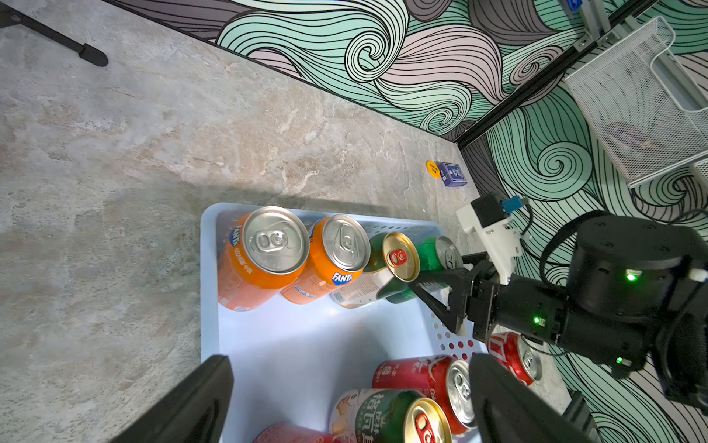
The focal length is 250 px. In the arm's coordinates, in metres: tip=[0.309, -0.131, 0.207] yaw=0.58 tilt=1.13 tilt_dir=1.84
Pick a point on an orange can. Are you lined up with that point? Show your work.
Orange can: pixel (266, 250)
Spot straight below the gripper: (237, 383)
Error right in the image: about -0.021 m, ignoring height (the point only appears right of the landing spot because of the viewpoint)
Error up in the image: about 0.077 m
Image right, in the arm's axes = (cos(yaw), sin(yaw)) = (cos(0.58), sin(0.58)) = (0.836, 0.548)
Image up, in the arm's axes = (-sin(yaw), cos(yaw)) = (-0.548, 0.836)
Move = error right * image right + error up * image up = -0.021 * (0.836, 0.548) + 0.077 * (-0.548, 0.836) = (-0.060, 0.053) m
Goal = tip + move = (0.309, -0.131) + (-0.060, 0.053) = (0.249, -0.078) m
Length of the move = sqrt((-0.060)^2 + 0.053^2) = 0.080 m
Lined up (within 0.02 m)? 0.080 >= 0.02, so no
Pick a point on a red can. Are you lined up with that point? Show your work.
Red can: pixel (438, 374)
Spot straight below the gripper: (237, 383)
Error right in the image: about 0.164 m
Error up in the image: about 0.006 m
Image right, in the arm's axes = (cos(yaw), sin(yaw)) = (cos(0.58), sin(0.58)) = (0.836, 0.548)
Image up, in the arm's axes = (-sin(yaw), cos(yaw)) = (-0.548, 0.836)
Move = error right * image right + error up * image up = 0.164 * (0.836, 0.548) + 0.006 * (-0.548, 0.836) = (0.134, 0.095) m
Goal = tip + move = (0.309, -0.131) + (0.134, 0.095) = (0.443, -0.036) m
Length of the move = sqrt(0.134^2 + 0.095^2) = 0.164 m
Lined up (within 0.02 m)? 0.164 >= 0.02, so no
